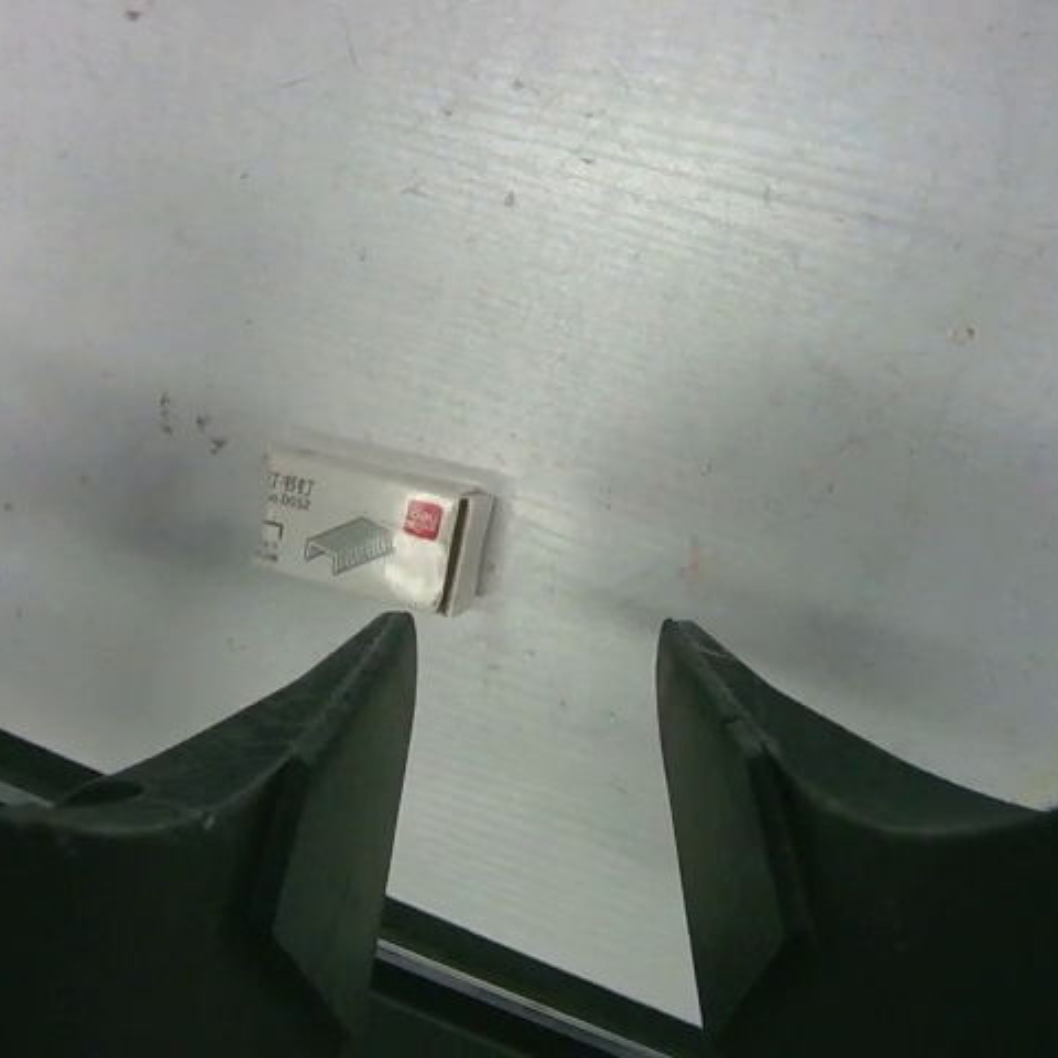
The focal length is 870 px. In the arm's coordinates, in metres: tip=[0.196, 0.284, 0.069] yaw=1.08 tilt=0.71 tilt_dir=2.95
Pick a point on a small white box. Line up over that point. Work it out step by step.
Small white box: pixel (353, 523)
Spot straight below the gripper: (608, 549)
Offset right in the image ~ -0.059 m
Offset up in the image ~ 0.007 m
Image right, in the arm's axes = (cos(yaw), sin(yaw)) = (cos(1.08), sin(1.08)) = (0.471, 0.882)
Image up, in the arm's axes = (-sin(yaw), cos(yaw)) = (-0.882, 0.471)
Move = offset right * image right + offset up * image up = -0.059 * (0.471, 0.882) + 0.007 * (-0.882, 0.471) = (-0.034, -0.049) m
New position = tip + move = (0.196, 0.284) + (-0.034, -0.049) = (0.162, 0.235) m
Length of the move = sqrt((-0.034)**2 + (-0.049)**2) = 0.060 m
Lined up to begin with (within 0.02 m)? 0.060 >= 0.02, so no
